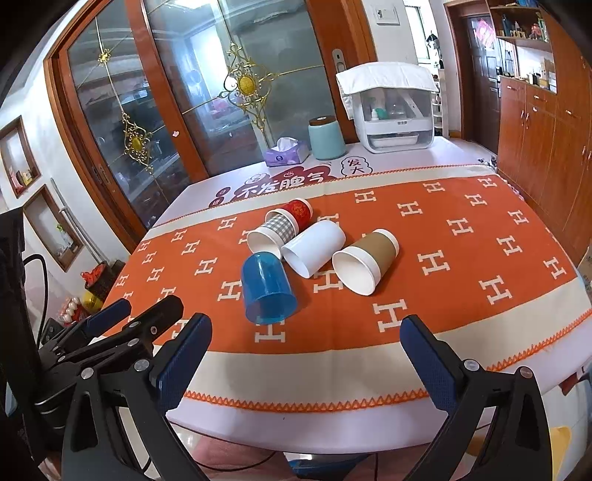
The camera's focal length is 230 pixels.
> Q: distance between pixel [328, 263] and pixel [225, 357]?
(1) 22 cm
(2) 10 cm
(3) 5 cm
1
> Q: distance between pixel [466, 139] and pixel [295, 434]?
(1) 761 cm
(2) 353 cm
2
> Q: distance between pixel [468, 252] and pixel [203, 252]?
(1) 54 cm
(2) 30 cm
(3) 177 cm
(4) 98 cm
1
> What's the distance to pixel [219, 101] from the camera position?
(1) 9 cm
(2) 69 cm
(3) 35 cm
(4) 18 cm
2
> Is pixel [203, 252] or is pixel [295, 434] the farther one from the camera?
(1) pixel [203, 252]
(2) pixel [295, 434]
1
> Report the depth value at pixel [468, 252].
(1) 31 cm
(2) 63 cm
1
